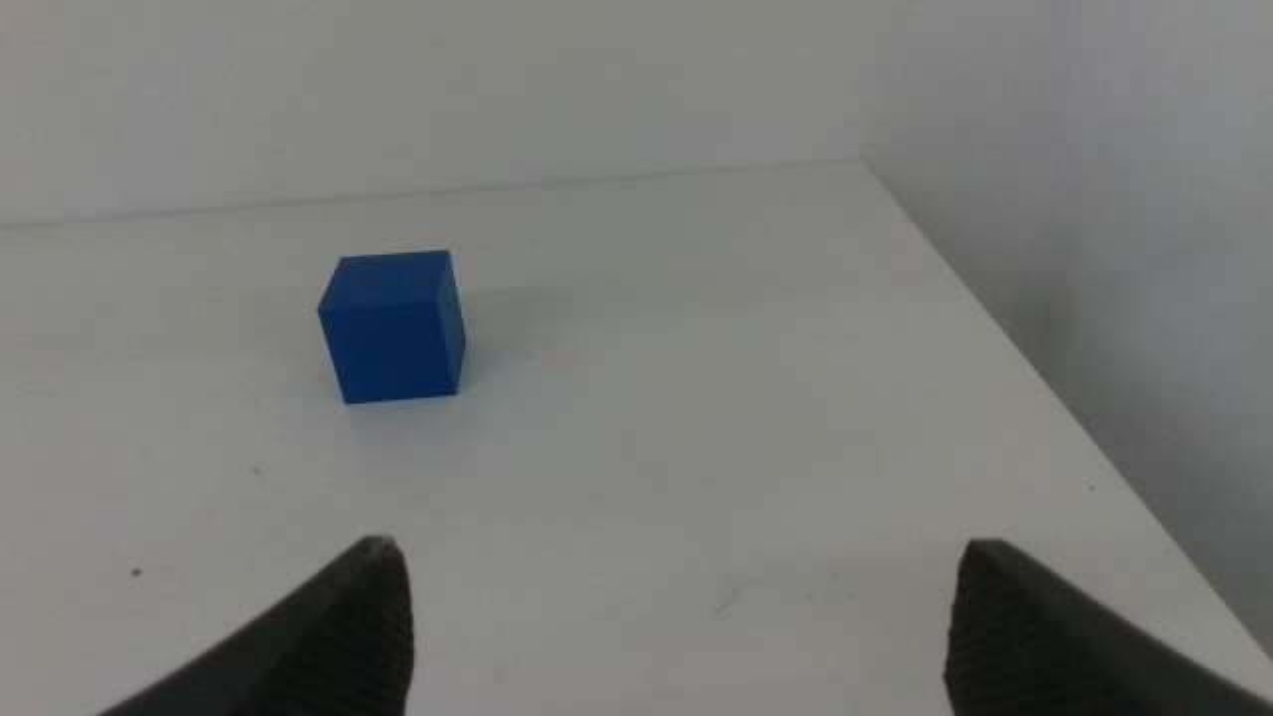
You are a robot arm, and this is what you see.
(1) Is the blue cube's width under 10 cm? Yes or no?
Solution: Yes
(2) Find the distance between the blue cube and the camera. Reply in plain English.
Solution: In camera coordinates, the blue cube has a depth of 39.0 cm.
